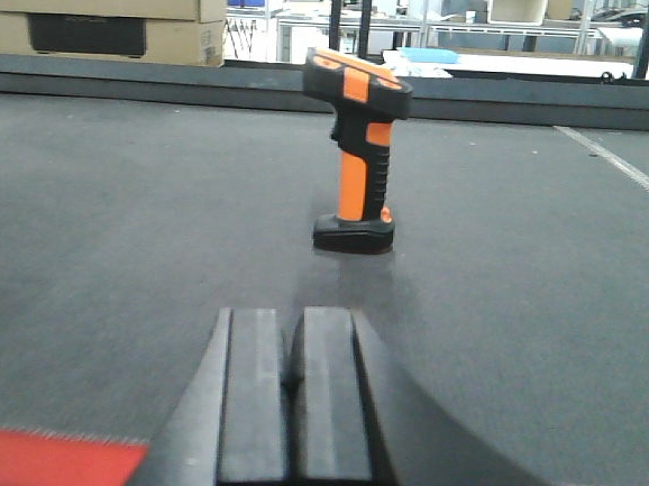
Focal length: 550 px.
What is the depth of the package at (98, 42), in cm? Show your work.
Physical size ≈ 8.4 cm
Opposite edges: (98, 58), (100, 17)
Size in pixels = √((100 - 98)² + (58 - 17)²) = 41 px
Distance = focal length × physical size / size in pixels = 550 × 8.4 / 41 = 112.7 cm
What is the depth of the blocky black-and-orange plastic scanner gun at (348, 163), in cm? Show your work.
Physical size ≈ 17.9 cm
Opposite edges: (340, 251), (359, 60)
Size in pixels = √((359 - 340)² + (251 - 60)²) = 192 px
Distance = focal length × physical size / size in pixels = 550 × 17.9 / 192 = 51.3 cm
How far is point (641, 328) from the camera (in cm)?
42.5
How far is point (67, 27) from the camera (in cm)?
115.5
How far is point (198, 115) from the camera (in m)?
1.060
